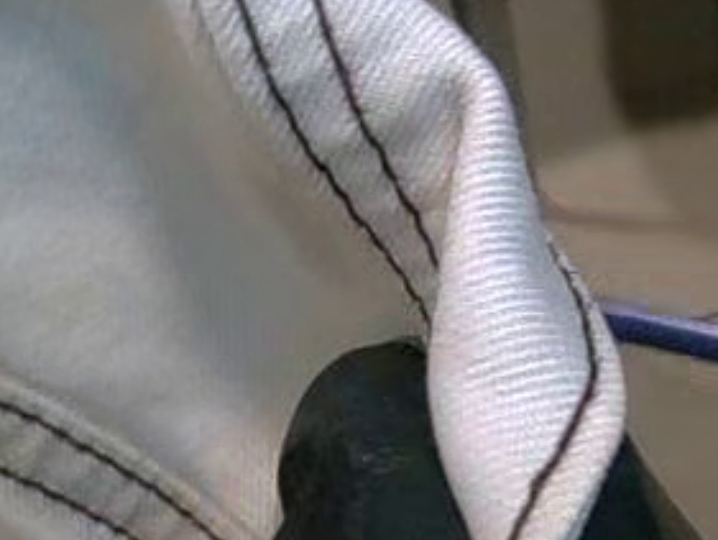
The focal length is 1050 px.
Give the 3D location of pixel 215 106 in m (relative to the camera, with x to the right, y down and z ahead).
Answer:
(-0.011, -0.012, 0.080)

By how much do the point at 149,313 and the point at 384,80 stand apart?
0.113ft

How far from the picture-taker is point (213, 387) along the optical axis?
0.10 meters

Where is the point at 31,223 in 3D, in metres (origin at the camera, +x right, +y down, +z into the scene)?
(-0.028, -0.004, 0.090)

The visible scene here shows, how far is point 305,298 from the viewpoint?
0.09 meters

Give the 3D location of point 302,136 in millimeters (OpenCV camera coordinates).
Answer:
(-4, -10, 76)

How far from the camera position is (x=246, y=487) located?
100 millimetres

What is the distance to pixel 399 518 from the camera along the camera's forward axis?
0.06 meters

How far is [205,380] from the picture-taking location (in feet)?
0.32

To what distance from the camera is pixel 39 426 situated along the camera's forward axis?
0.09 m

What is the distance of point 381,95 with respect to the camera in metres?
0.07

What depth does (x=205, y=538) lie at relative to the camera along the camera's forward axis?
0.331 feet

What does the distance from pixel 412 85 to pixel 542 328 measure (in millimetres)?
20

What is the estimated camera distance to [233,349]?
0.315ft
